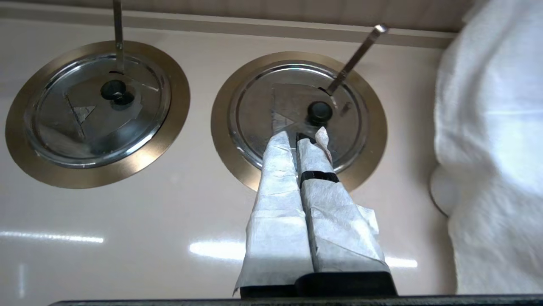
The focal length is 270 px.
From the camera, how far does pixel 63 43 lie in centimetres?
53.8

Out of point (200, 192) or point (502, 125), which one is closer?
point (502, 125)

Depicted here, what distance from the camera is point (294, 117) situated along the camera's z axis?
477mm

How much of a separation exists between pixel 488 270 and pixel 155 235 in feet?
1.390

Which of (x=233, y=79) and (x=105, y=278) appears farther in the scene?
(x=233, y=79)

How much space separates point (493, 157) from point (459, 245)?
116mm

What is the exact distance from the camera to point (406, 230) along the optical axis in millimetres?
401

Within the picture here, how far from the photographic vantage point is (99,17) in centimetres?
55.0

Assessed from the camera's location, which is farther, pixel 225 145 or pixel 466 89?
pixel 225 145

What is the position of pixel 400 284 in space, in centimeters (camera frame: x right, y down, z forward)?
(17.4, 17.8, 37.0)

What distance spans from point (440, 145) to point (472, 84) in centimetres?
8.5

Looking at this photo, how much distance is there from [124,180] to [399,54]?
22.56 inches

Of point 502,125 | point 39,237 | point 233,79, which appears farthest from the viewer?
point 233,79

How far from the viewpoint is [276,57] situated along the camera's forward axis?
54.0 centimetres

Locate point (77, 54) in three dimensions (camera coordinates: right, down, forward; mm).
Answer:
(-375, -189, 517)

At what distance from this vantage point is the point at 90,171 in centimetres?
42.2

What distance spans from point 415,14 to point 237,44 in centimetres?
35.9

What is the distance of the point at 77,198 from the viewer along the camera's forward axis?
15.90 inches

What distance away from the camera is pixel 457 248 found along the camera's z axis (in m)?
0.342

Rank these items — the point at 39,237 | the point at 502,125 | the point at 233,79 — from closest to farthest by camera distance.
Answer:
1. the point at 502,125
2. the point at 39,237
3. the point at 233,79

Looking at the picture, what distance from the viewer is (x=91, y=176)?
419 millimetres

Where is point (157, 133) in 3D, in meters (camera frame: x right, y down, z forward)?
(-0.195, -0.034, 0.459)

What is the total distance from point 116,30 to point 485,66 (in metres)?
0.554
